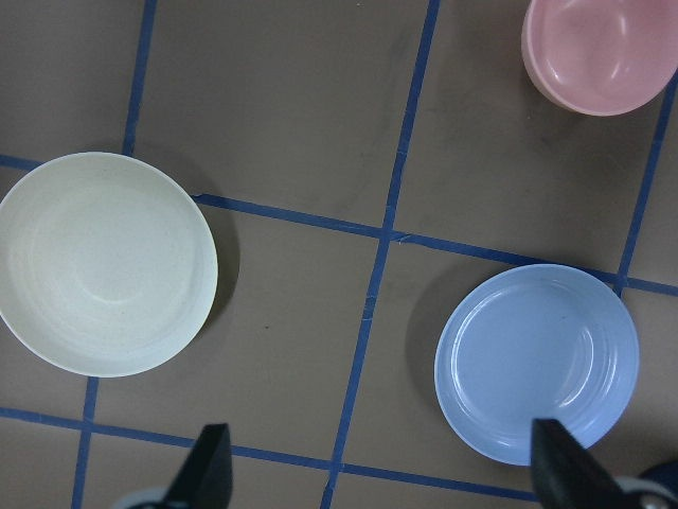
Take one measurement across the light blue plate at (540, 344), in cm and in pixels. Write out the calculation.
Actual size ≈ 20.0 cm
Edge pixels: (437, 391), (635, 333)
Size in pixels = √((635 - 437)² + (391 - 333)²) = 206 px
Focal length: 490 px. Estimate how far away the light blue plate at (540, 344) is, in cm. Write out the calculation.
Distance = focal length · actual size / size in pixels = 490 · 20.0 / 206 = 47.6 cm
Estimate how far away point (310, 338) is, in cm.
47.8
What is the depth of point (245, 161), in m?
0.452
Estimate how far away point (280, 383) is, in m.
0.482
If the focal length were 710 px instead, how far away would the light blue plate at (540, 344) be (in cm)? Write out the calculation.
Distance = focal length · actual size / size in pixels = 710 · 20.0 / 206 = 68.9 cm
